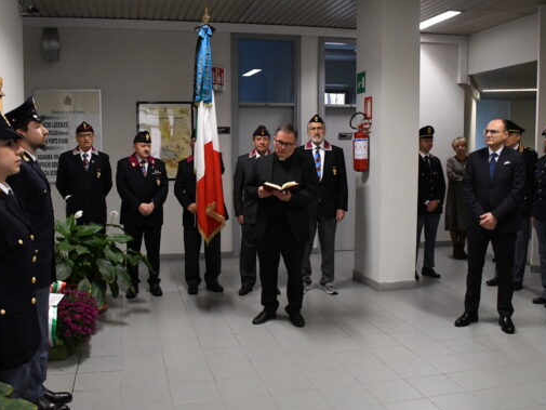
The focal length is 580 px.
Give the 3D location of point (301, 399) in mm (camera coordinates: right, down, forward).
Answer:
(153, 1063, 3195)

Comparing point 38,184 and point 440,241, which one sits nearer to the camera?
point 38,184

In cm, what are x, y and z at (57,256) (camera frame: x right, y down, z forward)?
(-163, 39, 440)

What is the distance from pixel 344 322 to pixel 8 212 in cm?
308

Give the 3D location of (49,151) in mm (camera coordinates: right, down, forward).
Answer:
(-2666, -631, 6943)

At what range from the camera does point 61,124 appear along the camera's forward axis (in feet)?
22.8

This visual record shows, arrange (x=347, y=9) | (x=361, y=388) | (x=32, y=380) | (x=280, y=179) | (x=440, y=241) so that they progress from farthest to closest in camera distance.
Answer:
(x=440, y=241) > (x=347, y=9) > (x=280, y=179) > (x=361, y=388) > (x=32, y=380)

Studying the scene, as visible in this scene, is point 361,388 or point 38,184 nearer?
point 38,184

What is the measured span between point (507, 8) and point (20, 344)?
6314 mm

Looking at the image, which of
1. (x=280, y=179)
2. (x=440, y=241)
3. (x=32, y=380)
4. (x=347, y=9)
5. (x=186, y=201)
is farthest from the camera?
(x=440, y=241)

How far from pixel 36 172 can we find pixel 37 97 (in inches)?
176

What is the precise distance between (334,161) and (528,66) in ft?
10.5

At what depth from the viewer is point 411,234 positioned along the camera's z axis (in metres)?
5.79

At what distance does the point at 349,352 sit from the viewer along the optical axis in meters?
3.98

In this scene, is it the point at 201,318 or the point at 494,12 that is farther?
the point at 494,12

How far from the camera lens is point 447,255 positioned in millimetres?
7629

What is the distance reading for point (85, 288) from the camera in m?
4.36

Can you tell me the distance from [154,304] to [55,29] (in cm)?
361

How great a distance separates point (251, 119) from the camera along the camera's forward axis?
25.2 ft

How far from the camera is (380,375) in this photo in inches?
140

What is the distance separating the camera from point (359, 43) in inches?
237

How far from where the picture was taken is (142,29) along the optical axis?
7108 millimetres

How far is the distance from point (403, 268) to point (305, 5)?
3.07 meters
